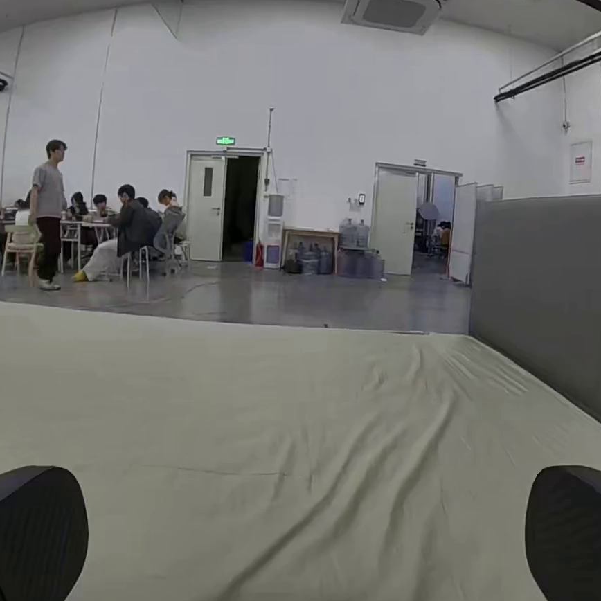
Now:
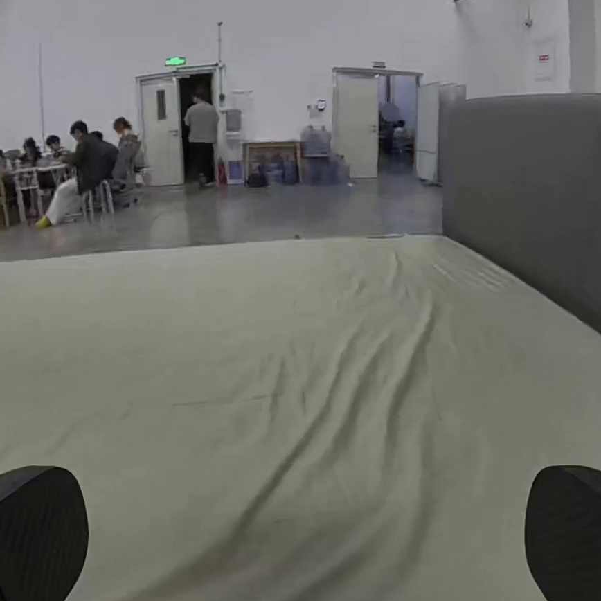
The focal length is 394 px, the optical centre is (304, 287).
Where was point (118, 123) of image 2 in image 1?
[164, 194]
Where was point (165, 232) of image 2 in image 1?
[197, 306]
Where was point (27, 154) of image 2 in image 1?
[74, 207]
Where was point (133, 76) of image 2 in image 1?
[184, 150]
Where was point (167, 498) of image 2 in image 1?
[159, 554]
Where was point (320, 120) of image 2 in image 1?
[360, 214]
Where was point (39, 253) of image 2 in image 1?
[71, 304]
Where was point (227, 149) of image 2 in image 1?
[267, 233]
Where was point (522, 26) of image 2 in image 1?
[559, 128]
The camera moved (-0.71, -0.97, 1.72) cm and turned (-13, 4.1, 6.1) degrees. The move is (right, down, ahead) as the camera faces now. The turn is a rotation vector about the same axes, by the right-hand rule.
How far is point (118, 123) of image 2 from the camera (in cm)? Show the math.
In image 1: (164, 194)
Lens distortion: too large to triangulate
Estimated depth: about 511.0 cm
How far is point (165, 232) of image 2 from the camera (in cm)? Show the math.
In image 1: (197, 306)
Lens distortion: too large to triangulate
Estimated depth: about 389.2 cm
